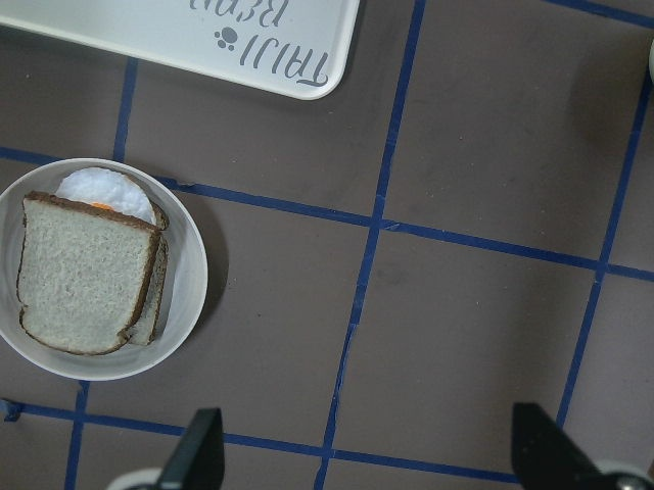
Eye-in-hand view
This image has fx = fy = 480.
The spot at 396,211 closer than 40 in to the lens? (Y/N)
Y

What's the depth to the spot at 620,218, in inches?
18.8 in

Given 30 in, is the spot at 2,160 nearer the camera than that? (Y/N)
Y

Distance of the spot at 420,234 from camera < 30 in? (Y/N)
Y

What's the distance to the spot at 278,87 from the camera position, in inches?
17.1 in

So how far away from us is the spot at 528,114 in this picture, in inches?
18.0 in

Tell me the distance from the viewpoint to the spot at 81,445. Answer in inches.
18.4 in

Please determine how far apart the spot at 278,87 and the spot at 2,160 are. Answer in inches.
10.2 in

